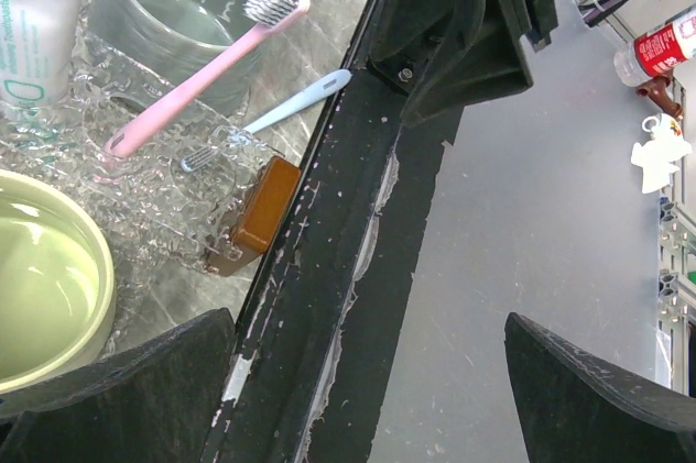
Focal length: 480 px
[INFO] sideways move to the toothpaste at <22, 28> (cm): left 14.2
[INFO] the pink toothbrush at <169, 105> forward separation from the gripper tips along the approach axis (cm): 12.9
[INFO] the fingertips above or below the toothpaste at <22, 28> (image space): below
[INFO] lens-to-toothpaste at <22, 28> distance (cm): 19.0
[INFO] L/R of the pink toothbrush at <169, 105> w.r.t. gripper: left
